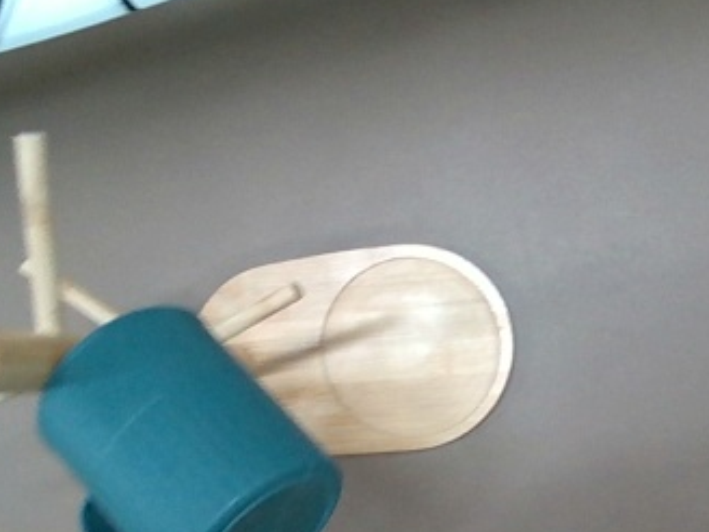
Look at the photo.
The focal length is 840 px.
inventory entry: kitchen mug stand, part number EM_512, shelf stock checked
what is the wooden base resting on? a plain grey-brown surface
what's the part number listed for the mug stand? the part number listed is EM_512.
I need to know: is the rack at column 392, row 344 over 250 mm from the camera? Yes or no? Yes
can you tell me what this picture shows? a teal mug hangs on a light wooden stand with pegs and a rounded base, all on a plain grey-brown surface.
